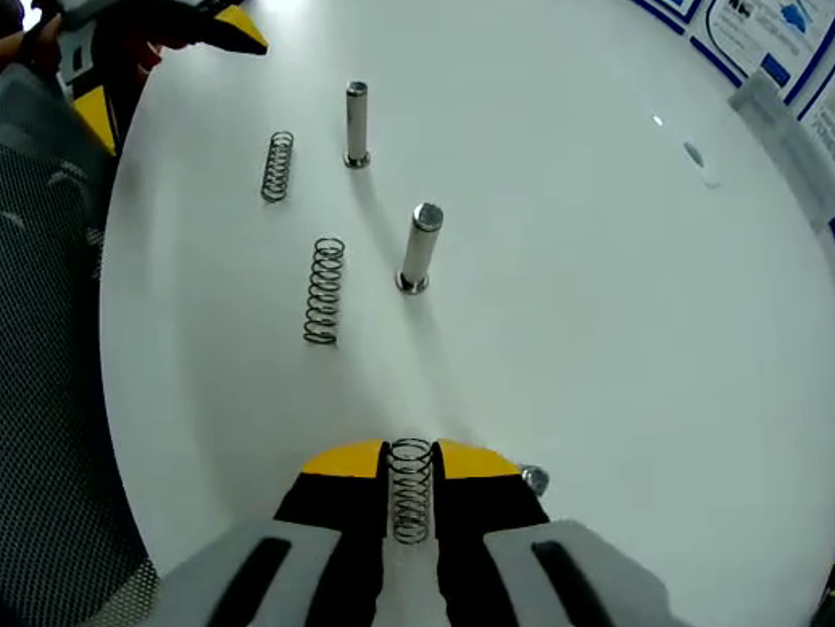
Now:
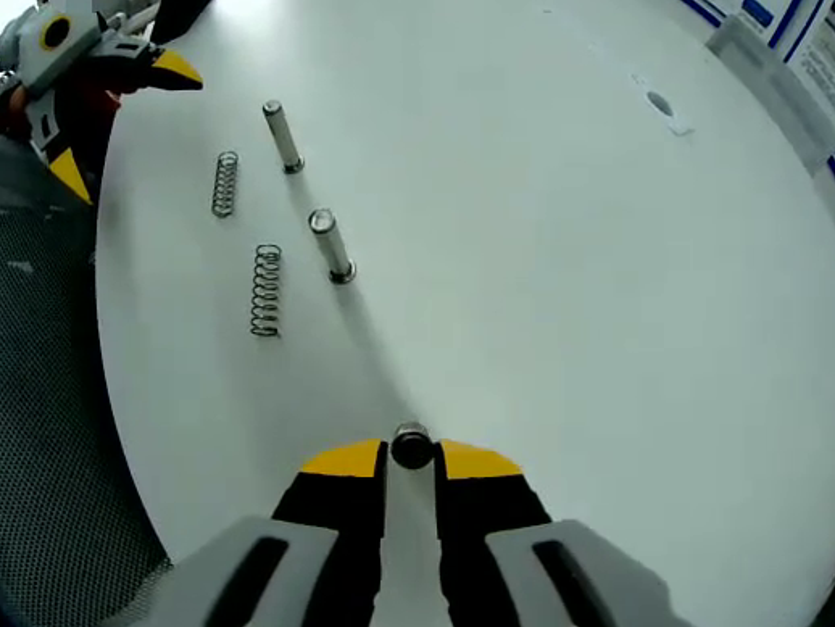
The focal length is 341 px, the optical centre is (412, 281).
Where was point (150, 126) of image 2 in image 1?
[184, 101]
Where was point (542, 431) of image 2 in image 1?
[599, 457]
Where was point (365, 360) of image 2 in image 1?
[433, 378]
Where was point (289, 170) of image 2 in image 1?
[352, 163]
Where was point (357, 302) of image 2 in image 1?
[427, 315]
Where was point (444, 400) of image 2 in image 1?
[513, 425]
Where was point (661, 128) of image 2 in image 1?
[694, 177]
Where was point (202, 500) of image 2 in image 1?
[217, 528]
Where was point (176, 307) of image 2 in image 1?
[203, 297]
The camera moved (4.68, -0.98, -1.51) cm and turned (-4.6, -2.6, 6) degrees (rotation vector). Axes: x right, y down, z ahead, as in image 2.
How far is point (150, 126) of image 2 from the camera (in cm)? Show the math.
In image 1: (184, 101)
Lens distortion: too large to triangulate
Depth: about 24.7 cm
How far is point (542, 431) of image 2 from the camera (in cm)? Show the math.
In image 1: (599, 457)
Lens distortion: too large to triangulate
Depth: about 16.5 cm
